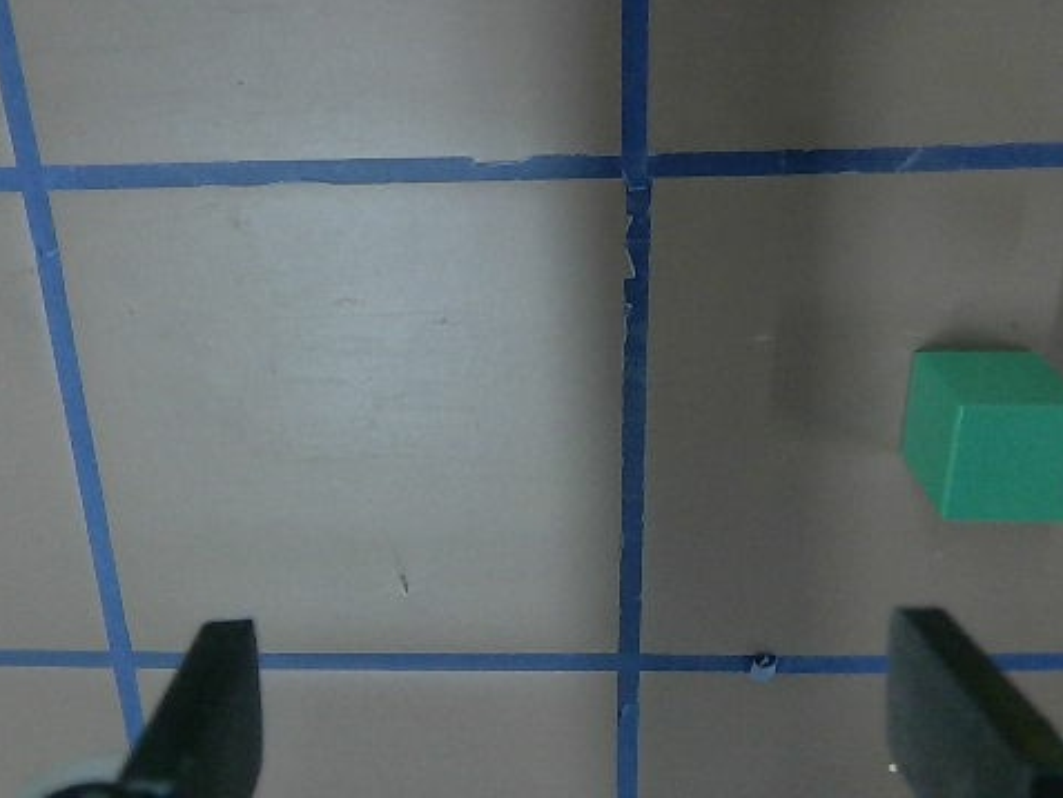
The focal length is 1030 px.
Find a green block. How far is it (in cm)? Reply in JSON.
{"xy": [997, 429], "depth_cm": 37.7}
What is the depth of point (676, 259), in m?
0.413
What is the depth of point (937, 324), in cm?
41.7
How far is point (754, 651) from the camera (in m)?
0.477
